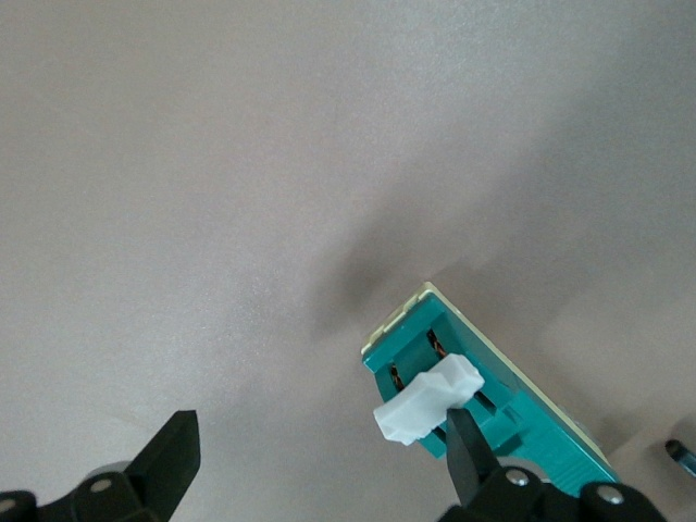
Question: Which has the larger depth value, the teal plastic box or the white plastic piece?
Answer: the teal plastic box

